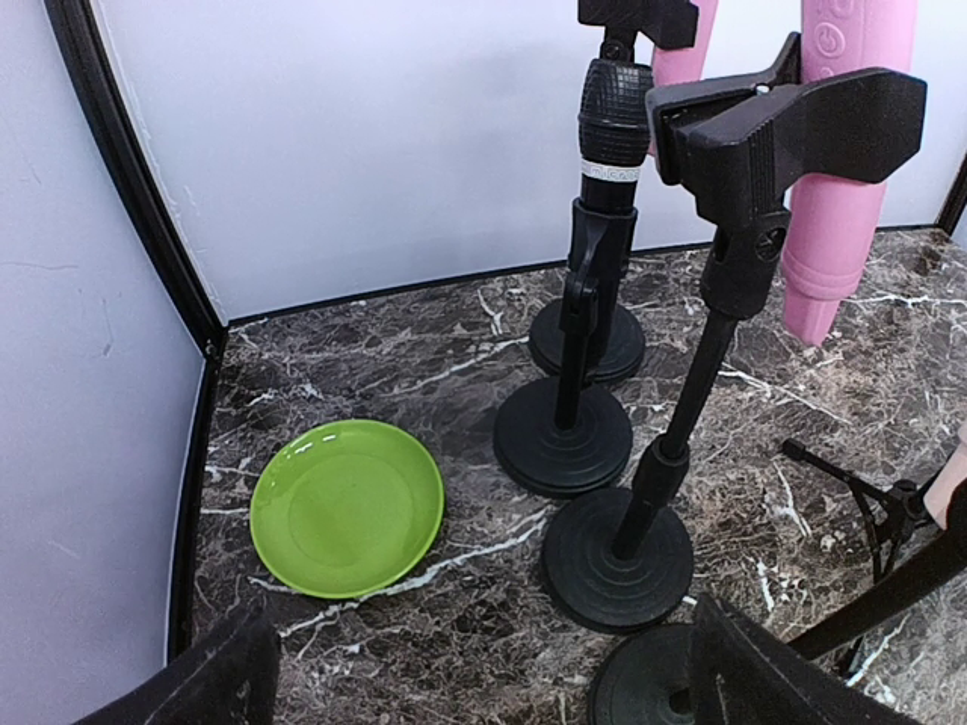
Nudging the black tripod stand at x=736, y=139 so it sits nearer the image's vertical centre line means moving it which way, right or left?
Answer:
left
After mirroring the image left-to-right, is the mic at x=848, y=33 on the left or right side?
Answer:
left
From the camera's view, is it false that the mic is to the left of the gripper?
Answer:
yes
